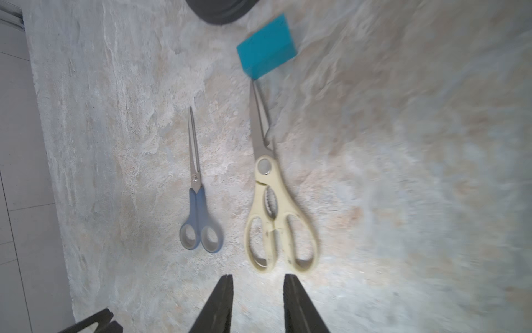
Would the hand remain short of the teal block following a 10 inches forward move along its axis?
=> no
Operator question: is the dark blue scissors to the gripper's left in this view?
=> yes
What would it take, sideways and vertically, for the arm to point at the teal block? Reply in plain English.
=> The sideways and vertical offset from the gripper's axis to the teal block is 0.2 inches right and 4.1 inches up.
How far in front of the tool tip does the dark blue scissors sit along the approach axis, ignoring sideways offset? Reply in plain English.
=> The approach-axis offset between the TCP and the dark blue scissors is 5.4 inches.
